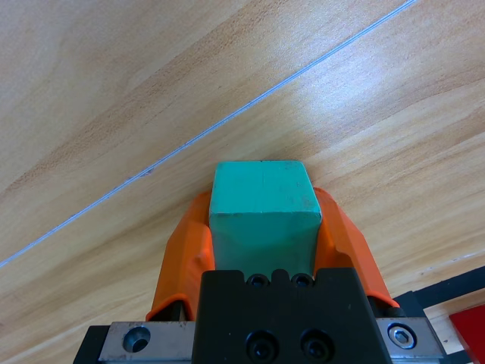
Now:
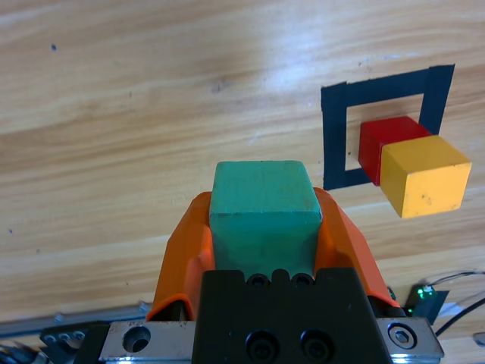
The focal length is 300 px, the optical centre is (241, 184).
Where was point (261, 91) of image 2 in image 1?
hidden
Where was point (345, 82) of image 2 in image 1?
[410, 291]
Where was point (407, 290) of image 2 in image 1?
out of view
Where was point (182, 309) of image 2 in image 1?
on the gripper
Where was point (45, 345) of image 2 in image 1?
out of view
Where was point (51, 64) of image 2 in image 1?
hidden
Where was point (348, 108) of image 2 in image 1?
[424, 309]
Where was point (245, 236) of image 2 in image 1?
moved
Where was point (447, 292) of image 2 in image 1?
out of view
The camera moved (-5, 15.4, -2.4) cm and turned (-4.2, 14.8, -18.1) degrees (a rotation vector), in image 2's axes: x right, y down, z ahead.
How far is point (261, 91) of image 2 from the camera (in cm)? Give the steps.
Match in image 1: hidden, so can't triangulate
Estimated depth ≈ 23.4 cm
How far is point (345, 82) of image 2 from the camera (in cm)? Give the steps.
Match in image 1: (410, 291)
Lens distortion: small
With the camera's turn undone = (410, 291) rotated by (4.2, -14.8, 18.1) degrees = (285, 289)
Parallax in y = 289 - 82 = 207 px
Pixels from centre = 289 - 184 = 105 px
Depth = (focal length × move down - pixels from centre × move ahead) / parallax = (300 × 15.4 - 105 × (-2.4)) / 207 = (4620 - (-252)) / 207 = 4872 / 207 = 23.5 cm
